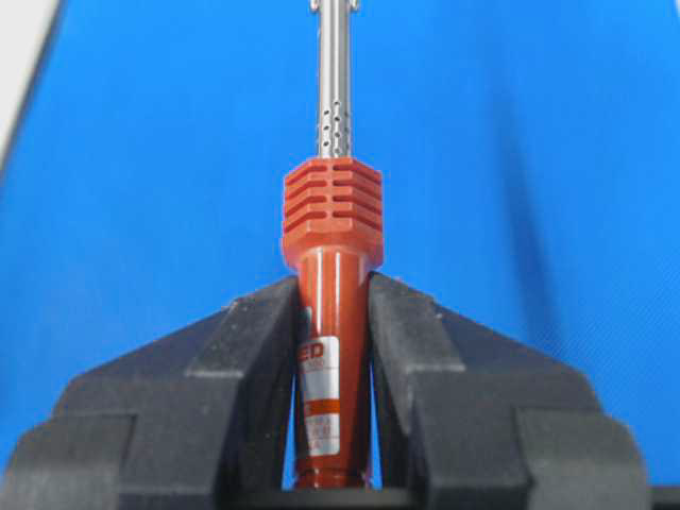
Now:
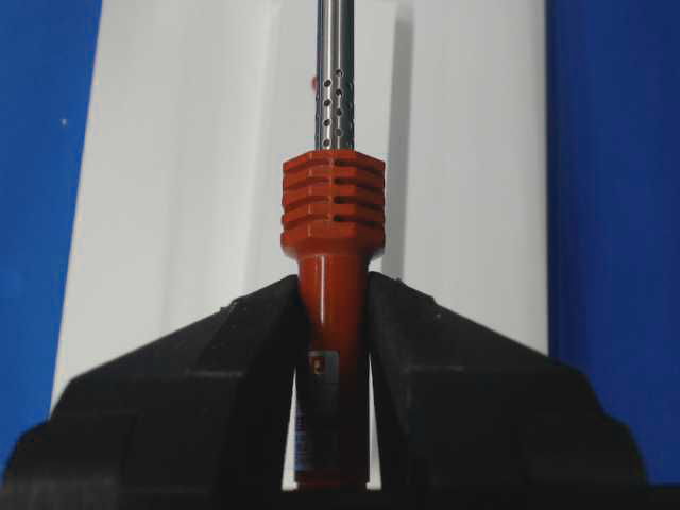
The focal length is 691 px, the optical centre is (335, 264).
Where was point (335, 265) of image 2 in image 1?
moved
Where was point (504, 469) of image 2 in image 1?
on the gripper
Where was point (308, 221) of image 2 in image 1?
moved
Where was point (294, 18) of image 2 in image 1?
out of view
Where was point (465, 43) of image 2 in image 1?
out of view
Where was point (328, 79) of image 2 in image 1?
moved
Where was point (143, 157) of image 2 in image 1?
out of view
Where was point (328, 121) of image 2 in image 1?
moved
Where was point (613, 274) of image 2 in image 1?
out of view
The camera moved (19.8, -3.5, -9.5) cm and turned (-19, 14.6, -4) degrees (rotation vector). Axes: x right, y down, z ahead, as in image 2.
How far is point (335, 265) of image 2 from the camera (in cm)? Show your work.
Match in image 1: it moved, so can't triangulate
Estimated depth ≈ 14.7 cm
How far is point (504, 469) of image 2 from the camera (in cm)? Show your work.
Match in image 1: it moves with the camera, so can't triangulate
Estimated depth ≈ 6.9 cm
